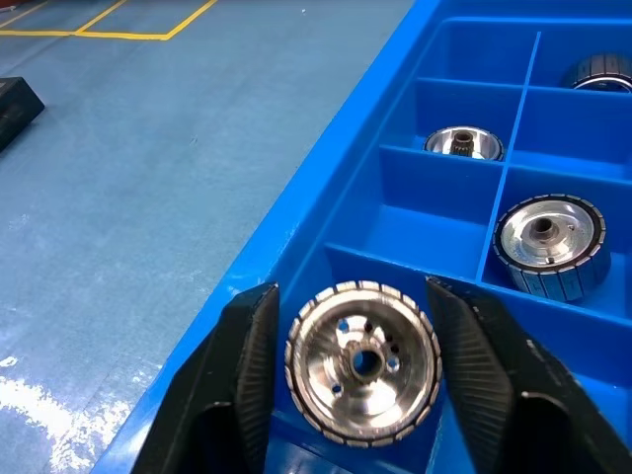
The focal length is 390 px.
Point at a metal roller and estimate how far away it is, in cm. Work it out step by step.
Position in the image: (362, 355)
Edges: (362, 281), (362, 446)
Size in pixels = 446 - 281 = 165 px
Real size ≈ 4.2 cm
Distance = focal length * real size / size in pixels = 390 * 4.2 / 165 = 9.9 cm
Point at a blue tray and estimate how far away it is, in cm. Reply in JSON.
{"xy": [367, 234], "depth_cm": 18.7}
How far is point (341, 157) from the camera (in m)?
0.145
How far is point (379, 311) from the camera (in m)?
0.107
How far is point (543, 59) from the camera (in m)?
0.214
